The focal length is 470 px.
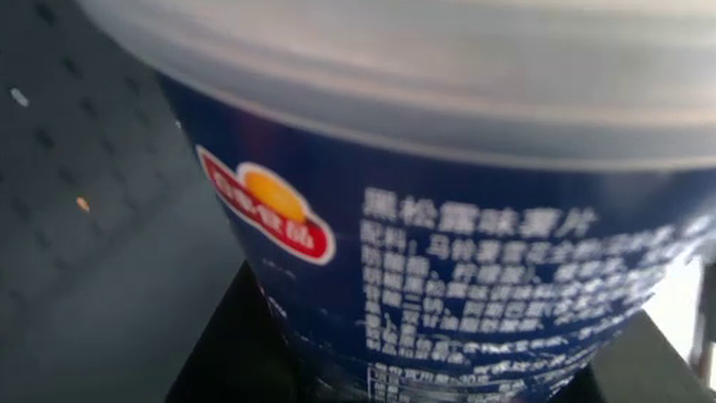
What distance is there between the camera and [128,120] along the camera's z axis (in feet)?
0.845

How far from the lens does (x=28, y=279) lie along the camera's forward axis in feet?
0.809

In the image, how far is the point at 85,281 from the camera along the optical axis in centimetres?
26.7

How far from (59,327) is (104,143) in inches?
3.90

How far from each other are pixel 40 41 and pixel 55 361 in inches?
6.06

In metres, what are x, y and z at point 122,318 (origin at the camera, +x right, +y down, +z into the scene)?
(-0.127, 0.064, 0.260)

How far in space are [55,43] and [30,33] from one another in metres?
0.011

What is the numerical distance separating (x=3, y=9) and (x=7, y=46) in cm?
1.4

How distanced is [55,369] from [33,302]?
39 millimetres

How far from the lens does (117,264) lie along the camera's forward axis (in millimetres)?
275

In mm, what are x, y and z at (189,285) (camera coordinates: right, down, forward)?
(-98, 49, 278)

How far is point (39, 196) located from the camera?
0.233 m

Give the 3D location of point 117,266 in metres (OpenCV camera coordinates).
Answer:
(-0.137, 0.037, 0.274)

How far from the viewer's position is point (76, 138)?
23.6 centimetres

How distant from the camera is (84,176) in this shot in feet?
0.820

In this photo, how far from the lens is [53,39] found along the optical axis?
20.3 centimetres

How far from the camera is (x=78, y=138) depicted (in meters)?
0.237

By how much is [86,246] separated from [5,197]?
62 millimetres
